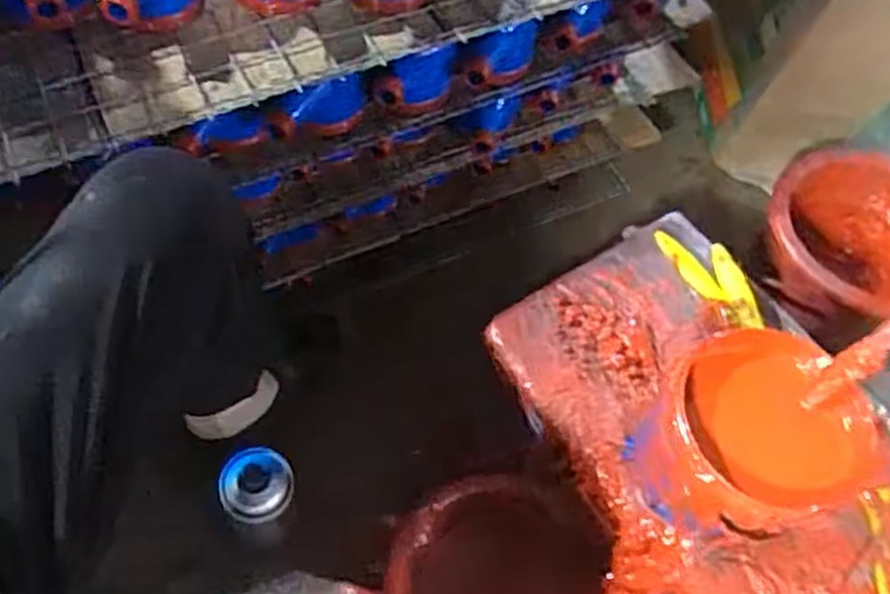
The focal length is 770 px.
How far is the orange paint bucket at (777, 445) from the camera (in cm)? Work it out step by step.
Endpoints: (631, 456), (889, 456)
Actual size: about 20.9 cm
Size in the image = 889 - 631 = 258 px
Depth = focal length * actual size / size in the image = 770 * 20.9 / 258 = 62.4 cm
